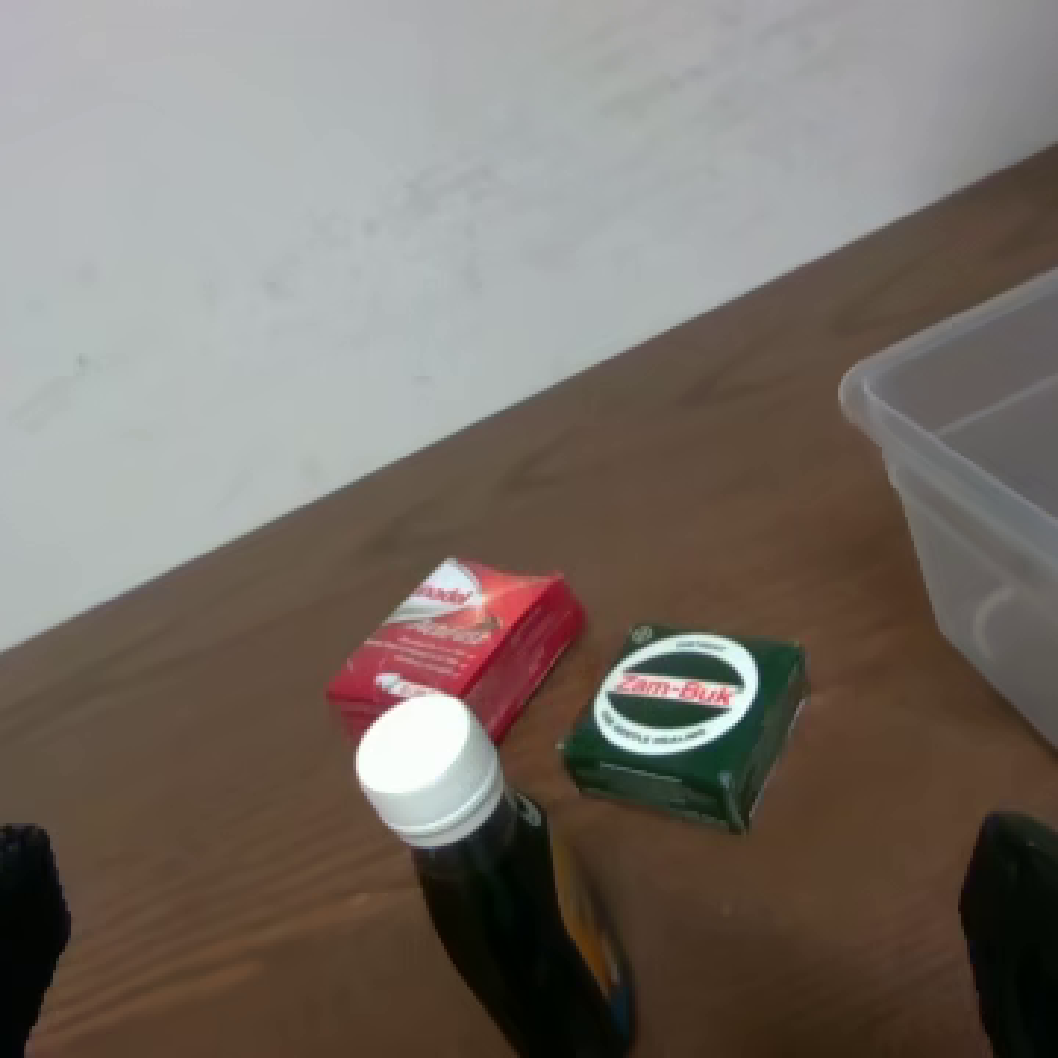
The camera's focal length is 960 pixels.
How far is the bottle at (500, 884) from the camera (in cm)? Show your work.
Real size ≈ 3.5 cm
Edges: (436, 923), (562, 849)
Size in pixels = √((562 − 436)² + (923 − 849)²) = 146 px
Depth = focal length × real size ÷ size in pixels = 960 × 3.5 ÷ 146 = 23.0 cm
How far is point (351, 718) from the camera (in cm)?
39.7
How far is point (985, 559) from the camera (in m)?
0.26
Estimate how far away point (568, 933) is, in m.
0.23
